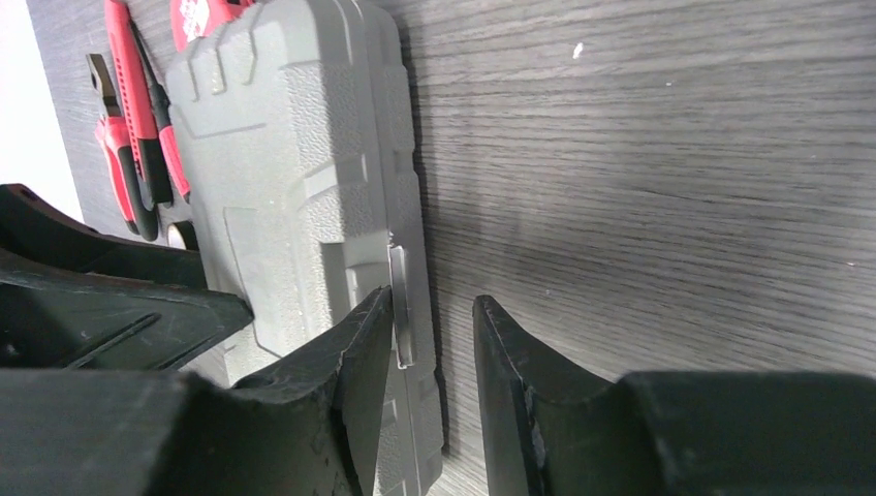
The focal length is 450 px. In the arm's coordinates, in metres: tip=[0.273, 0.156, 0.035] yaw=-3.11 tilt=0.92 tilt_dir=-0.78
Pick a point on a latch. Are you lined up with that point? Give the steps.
Latch: pixel (401, 310)
Where the gripper would land if it went straight down: (476, 282)
Offset right in the picture ≈ -0.008 m
Offset up in the picture ≈ -0.004 m
Picture right, in the arm's axes = (cos(yaw), sin(yaw)) = (cos(-3.11), sin(-3.11)) = (-1.000, -0.032)
Picture up, in the arm's axes = (-sin(yaw), cos(yaw)) = (0.032, -1.000)
Move = offset right × picture right + offset up × picture up = -0.008 × (-1.000, -0.032) + (-0.004) × (0.032, -1.000) = (0.008, 0.004) m
Target = tip + move = (0.273, 0.156) + (0.008, 0.004) = (0.281, 0.160) m
Distance to move = √(0.008² + 0.004²) = 0.009 m
Lined up (within 0.02 m)? 0.009 < 0.02, so yes
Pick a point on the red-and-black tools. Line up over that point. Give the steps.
Red-and-black tools: pixel (134, 145)
Where the gripper would land if it went straight down: (476, 282)
Offset right in the picture ≈ -0.327 m
Offset up in the picture ≈ 0.043 m
Picture right, in the arm's axes = (cos(yaw), sin(yaw)) = (cos(-3.11), sin(-3.11)) = (-1.000, -0.032)
Picture up, in the arm's axes = (-sin(yaw), cos(yaw)) = (0.032, -1.000)
Move = offset right × picture right + offset up × picture up = -0.327 × (-1.000, -0.032) + 0.043 × (0.032, -1.000) = (0.328, -0.033) m
Target = tip + move = (0.273, 0.156) + (0.328, -0.033) = (0.601, 0.123) m
Distance to move = √(0.328² + (-0.033)²) = 0.330 m
Lined up before moving (within 0.02 m)? 0.330 ≥ 0.02, so no
